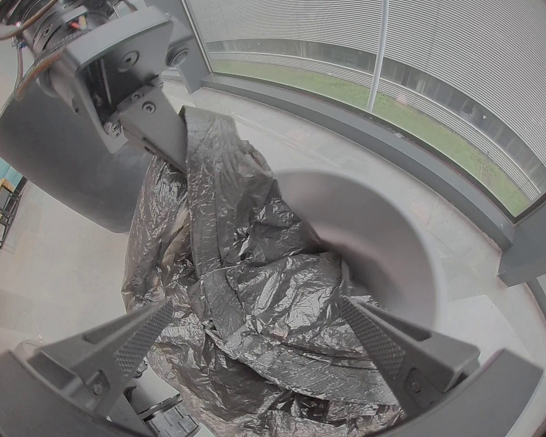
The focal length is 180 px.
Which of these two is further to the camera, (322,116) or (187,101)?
(187,101)

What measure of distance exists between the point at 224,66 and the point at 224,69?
13 millimetres

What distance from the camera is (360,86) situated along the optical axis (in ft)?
1.34

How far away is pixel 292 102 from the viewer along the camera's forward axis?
1.754 feet

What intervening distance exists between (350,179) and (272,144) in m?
0.41

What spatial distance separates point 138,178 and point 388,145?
0.62 metres

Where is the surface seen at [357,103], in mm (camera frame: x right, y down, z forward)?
(263, -340, 462)

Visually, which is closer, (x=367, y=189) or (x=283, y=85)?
(x=367, y=189)

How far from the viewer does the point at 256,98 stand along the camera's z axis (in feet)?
2.06

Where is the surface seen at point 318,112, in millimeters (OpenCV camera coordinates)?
(145, -322, 495)

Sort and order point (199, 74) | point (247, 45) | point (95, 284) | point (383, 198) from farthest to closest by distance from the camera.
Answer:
point (199, 74), point (247, 45), point (95, 284), point (383, 198)

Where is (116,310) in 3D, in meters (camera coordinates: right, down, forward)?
(-0.411, 0.257, 0.344)

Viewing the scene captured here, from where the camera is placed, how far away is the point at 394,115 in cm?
40.5

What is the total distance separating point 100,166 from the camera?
23.8 centimetres

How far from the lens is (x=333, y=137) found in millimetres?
501

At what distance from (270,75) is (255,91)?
9.3 cm

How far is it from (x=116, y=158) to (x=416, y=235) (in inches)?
18.11

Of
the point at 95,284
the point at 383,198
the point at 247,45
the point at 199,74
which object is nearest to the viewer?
the point at 383,198

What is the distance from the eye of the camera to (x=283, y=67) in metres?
0.53

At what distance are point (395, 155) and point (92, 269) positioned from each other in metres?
0.97

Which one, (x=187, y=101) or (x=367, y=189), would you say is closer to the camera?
(x=367, y=189)

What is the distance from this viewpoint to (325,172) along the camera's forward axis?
6.55 inches

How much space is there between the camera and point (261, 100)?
2.030ft
